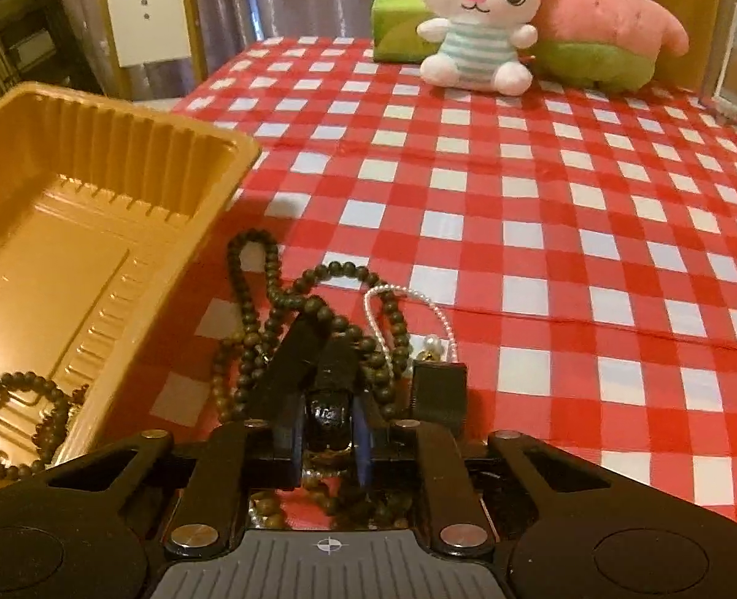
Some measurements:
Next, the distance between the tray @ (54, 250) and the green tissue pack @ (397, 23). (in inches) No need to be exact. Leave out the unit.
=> 16
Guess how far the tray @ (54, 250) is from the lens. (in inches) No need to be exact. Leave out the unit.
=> 10
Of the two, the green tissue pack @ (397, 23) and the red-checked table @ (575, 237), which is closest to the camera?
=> red-checked table
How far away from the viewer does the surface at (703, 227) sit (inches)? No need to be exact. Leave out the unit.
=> 11
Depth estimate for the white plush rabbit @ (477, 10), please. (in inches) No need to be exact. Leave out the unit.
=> 14
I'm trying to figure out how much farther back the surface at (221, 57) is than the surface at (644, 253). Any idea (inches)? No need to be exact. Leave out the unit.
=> 45
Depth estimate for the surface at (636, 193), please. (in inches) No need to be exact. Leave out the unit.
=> 12
